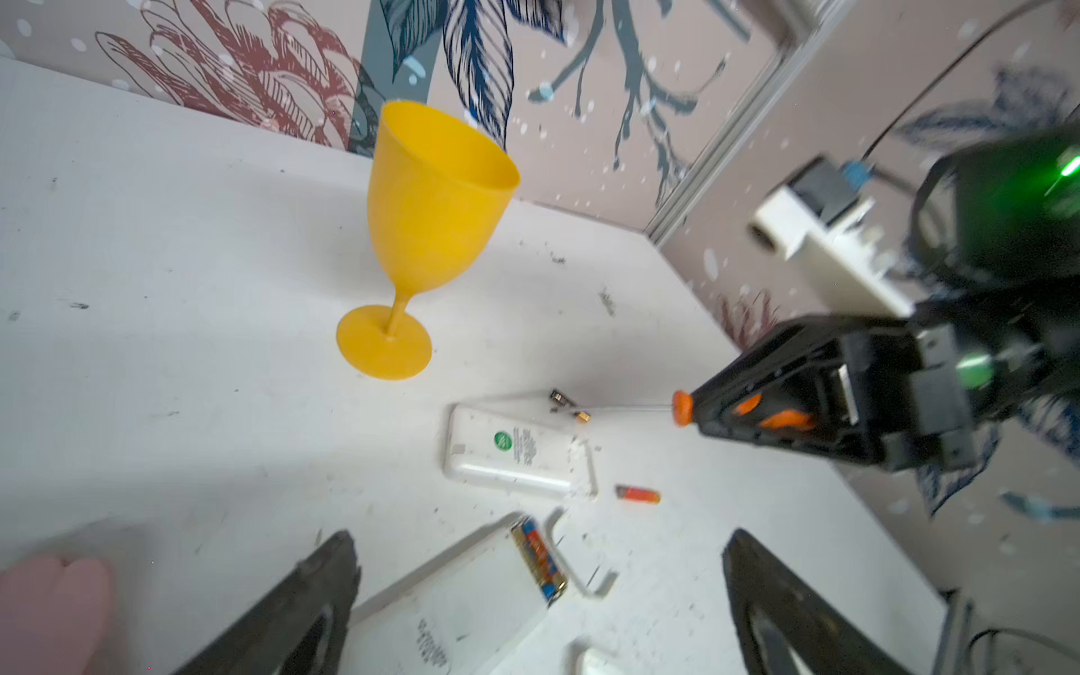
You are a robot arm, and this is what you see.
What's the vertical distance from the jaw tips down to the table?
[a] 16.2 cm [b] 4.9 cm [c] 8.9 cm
[a]
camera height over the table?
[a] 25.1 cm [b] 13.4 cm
[a]
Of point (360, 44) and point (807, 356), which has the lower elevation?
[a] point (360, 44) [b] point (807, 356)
[a]
